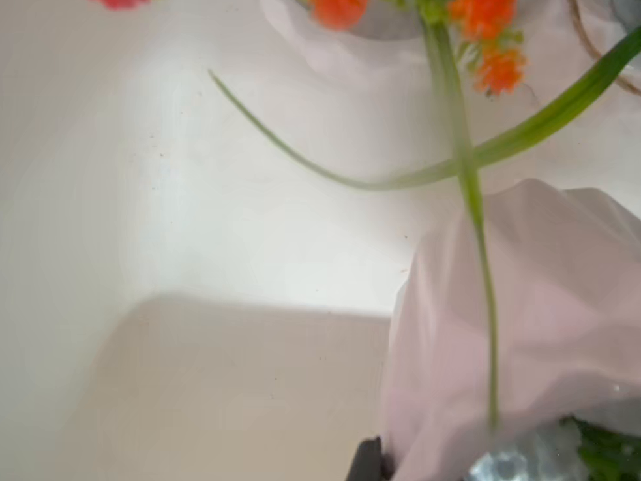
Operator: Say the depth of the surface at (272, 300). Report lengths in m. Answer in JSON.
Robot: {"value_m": 0.216}
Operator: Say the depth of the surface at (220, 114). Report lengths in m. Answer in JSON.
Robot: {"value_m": 0.205}
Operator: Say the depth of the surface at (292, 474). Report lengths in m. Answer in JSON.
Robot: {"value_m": 0.191}
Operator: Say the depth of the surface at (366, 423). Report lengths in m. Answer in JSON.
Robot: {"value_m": 0.215}
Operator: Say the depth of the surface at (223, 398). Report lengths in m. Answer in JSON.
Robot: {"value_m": 0.226}
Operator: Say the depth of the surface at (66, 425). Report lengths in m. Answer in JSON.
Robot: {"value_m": 0.184}
